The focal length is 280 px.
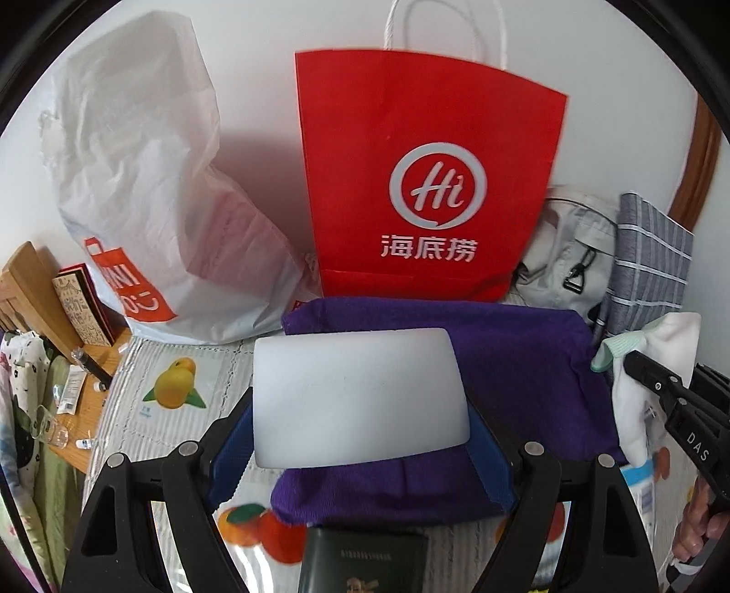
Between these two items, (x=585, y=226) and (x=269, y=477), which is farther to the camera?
(x=585, y=226)

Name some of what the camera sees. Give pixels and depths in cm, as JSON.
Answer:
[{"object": "red paper bag", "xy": [428, 182], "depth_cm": 21.2}]

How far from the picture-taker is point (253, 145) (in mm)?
278

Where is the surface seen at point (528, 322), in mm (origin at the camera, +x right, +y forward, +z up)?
(203, 296, -7)

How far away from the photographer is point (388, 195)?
0.737 ft

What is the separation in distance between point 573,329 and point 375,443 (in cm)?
32.4

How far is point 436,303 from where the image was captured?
0.959ft

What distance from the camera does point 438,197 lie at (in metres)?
0.223

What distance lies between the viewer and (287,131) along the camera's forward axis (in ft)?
0.883

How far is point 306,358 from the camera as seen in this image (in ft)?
0.324

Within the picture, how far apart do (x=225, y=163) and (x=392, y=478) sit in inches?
15.58

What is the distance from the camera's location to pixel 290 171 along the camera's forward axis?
0.307m

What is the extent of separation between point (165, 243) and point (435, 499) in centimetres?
28.8

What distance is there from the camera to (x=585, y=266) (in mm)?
265

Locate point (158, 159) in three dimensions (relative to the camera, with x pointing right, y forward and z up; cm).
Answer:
(-12.8, 12.2, 10.0)

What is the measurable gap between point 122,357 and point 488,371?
46.0 centimetres

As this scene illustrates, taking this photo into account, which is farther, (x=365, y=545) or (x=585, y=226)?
(x=585, y=226)
